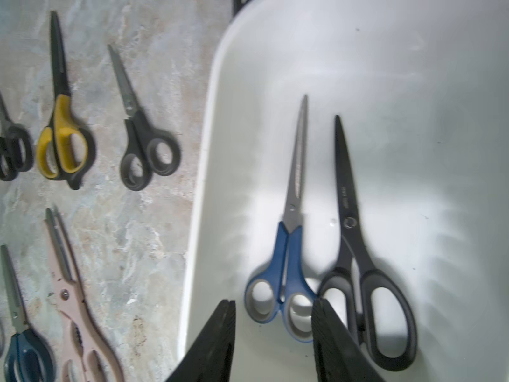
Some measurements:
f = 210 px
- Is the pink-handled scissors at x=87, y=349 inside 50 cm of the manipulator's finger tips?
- Yes
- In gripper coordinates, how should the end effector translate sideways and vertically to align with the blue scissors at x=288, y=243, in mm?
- 15 mm right; 24 mm down
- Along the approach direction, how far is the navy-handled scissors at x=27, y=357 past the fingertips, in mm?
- 76 mm
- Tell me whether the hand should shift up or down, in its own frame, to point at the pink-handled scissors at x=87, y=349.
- Down
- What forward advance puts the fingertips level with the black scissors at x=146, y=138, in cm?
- 14.0 cm
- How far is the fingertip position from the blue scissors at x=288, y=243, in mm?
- 76 mm
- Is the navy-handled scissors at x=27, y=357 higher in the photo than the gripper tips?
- No
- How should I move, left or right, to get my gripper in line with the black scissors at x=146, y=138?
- Left
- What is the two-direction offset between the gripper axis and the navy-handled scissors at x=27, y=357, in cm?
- 28.1 cm left; 18.6 cm down
